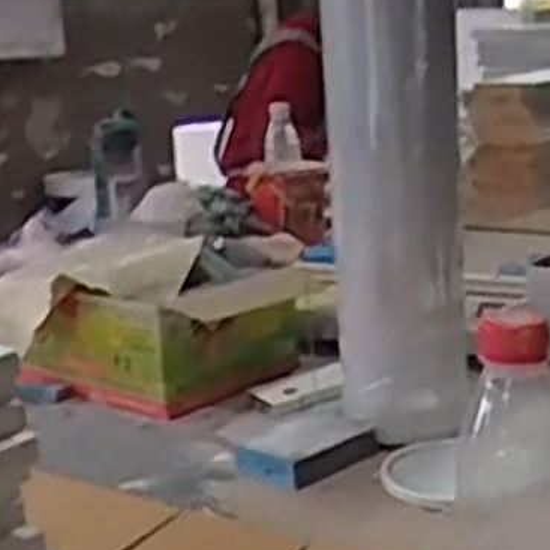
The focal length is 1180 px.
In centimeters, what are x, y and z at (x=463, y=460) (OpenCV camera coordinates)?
(15.3, 15.1, 94.1)

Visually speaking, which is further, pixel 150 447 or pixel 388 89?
pixel 150 447

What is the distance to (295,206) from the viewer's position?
1753 millimetres

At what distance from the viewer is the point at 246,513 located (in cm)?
87.7

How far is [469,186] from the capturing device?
6.517 feet

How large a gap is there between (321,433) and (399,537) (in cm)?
17.0

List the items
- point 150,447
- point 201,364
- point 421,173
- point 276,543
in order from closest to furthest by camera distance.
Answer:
point 276,543 < point 421,173 < point 150,447 < point 201,364

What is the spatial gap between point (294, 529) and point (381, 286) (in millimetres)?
215

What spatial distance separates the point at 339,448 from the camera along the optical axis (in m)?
0.963

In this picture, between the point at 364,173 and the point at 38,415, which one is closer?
the point at 364,173

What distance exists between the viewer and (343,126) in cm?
95.9

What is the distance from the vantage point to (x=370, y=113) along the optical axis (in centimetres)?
92.7

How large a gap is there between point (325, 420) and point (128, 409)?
20.8cm

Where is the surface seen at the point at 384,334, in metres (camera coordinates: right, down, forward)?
(0.089, 0.049, 0.958)

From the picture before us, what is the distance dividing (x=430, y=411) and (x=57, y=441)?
0.340 m

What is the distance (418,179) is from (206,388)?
36.4 cm

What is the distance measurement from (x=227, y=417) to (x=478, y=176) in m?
1.017

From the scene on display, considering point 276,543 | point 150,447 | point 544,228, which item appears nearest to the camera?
point 276,543

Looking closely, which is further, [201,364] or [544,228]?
[544,228]

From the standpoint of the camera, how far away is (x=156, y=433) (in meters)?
1.056

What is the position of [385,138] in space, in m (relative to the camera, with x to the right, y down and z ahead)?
(0.087, -0.107, 0.924)

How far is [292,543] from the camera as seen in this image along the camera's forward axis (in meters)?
0.818

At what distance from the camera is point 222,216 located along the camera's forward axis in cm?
174.7
